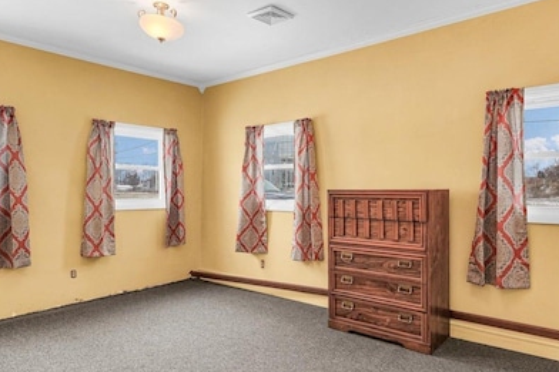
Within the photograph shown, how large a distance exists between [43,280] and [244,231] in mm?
2113

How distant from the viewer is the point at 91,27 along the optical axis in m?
3.95

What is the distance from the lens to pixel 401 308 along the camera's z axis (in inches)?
127

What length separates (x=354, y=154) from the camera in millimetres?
4165

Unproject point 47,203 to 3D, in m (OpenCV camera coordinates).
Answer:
(-2.38, 0.18, 4.51)

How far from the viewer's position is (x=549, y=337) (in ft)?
9.42

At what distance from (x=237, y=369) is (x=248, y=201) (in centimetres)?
236

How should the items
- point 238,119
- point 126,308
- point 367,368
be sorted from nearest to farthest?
1. point 367,368
2. point 126,308
3. point 238,119

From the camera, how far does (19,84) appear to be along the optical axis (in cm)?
432

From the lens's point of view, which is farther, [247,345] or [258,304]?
[258,304]

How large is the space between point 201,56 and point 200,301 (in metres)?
2.74

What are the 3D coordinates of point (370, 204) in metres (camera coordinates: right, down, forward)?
(0.79, 0.16, 3.47)

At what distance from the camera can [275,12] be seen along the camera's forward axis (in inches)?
134

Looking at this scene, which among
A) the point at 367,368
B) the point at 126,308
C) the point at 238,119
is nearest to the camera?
the point at 367,368

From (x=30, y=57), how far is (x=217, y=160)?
7.53 ft

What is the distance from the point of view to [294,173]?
4624mm

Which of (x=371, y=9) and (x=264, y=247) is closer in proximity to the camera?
(x=371, y=9)

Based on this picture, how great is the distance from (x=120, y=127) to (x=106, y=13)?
1.73m

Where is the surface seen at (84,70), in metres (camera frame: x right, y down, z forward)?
(-2.14, -1.29, 4.78)

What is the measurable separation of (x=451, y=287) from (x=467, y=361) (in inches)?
26.7

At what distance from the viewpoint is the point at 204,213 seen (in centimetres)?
582

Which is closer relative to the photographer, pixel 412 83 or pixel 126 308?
pixel 412 83

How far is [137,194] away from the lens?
532cm
